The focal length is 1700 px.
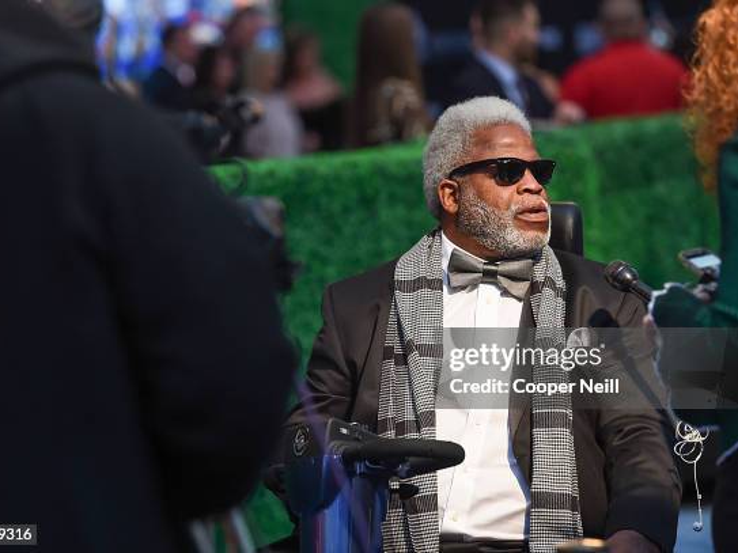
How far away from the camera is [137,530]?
7.97 ft

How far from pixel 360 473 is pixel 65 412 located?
155 centimetres

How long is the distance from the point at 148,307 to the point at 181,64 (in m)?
9.76

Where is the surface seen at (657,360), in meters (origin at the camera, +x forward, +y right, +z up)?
(4.34, 0.73, -0.21)

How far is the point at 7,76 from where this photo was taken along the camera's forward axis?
237cm

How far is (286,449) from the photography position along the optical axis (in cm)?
411

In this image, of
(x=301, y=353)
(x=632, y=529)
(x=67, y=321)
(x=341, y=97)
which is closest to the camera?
(x=67, y=321)

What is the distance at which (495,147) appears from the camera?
15.2ft

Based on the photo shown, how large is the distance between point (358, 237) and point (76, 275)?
4.83 m

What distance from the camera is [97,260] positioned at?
2367mm

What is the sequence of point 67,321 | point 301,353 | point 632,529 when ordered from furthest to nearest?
point 301,353 → point 632,529 → point 67,321

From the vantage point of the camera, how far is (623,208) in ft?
31.4

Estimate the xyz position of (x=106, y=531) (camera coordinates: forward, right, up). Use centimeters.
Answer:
(241, -37, -36)

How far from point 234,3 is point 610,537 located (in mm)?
11517

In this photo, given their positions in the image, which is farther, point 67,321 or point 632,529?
point 632,529

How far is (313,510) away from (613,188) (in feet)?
19.6

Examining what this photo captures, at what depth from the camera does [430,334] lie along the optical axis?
441 cm

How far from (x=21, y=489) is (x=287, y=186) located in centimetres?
450

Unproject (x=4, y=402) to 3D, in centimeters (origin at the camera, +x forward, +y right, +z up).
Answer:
(239, -51, -18)

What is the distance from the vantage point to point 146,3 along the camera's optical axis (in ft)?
45.2

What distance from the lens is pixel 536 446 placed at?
4233mm

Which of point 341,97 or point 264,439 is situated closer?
point 264,439

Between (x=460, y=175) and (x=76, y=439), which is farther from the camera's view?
(x=460, y=175)
